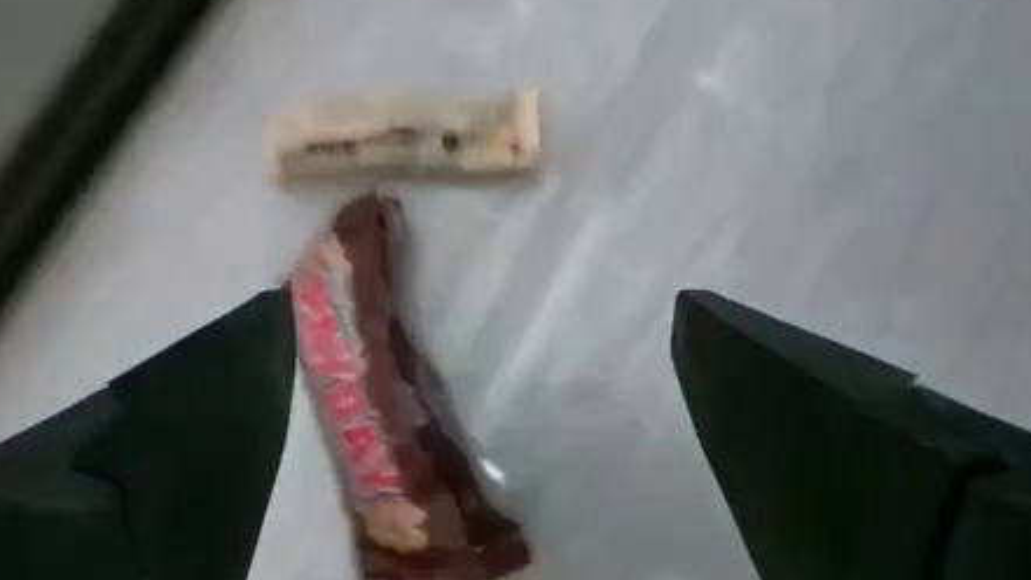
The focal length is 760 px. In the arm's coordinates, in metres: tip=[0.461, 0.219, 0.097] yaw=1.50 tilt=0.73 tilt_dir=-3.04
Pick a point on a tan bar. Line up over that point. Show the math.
Tan bar: pixel (407, 139)
Going straight down, the gripper lands at: (513, 408)
Error right in the picture ~ -0.024 m
Error up in the picture ~ 0.069 m
Picture right, in the arm's axes = (cos(yaw), sin(yaw)) = (cos(1.50), sin(1.50)) = (0.071, 0.997)
Picture up, in the arm's axes = (-sin(yaw), cos(yaw)) = (-0.997, 0.071)
Move = error right * picture right + error up * picture up = -0.024 * (0.071, 0.997) + 0.069 * (-0.997, 0.071) = (-0.070, -0.019) m
Target = tip + move = (0.461, 0.219) + (-0.070, -0.019) = (0.391, 0.200) m
Distance to move = sqrt((-0.070)**2 + (-0.019)**2) = 0.073 m
Lined up before moving (within 0.02 m)? 0.073 >= 0.02, so no
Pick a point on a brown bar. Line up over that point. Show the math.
Brown bar: pixel (377, 422)
Going straight down, the gripper lands at: (513, 408)
Error right in the picture ~ -0.030 m
Error up in the picture ~ -0.005 m
Picture right, in the arm's axes = (cos(yaw), sin(yaw)) = (cos(1.50), sin(1.50)) = (0.071, 0.997)
Picture up, in the arm's axes = (-sin(yaw), cos(yaw)) = (-0.997, 0.071)
Move = error right * picture right + error up * picture up = -0.030 * (0.071, 0.997) + (-0.005) * (-0.997, 0.071) = (0.003, -0.030) m
Target = tip + move = (0.461, 0.219) + (0.003, -0.030) = (0.464, 0.189) m
Distance to move = sqrt(0.003**2 + (-0.030)**2) = 0.030 m
Lined up before moving (within 0.02 m)? 0.030 >= 0.02, so no
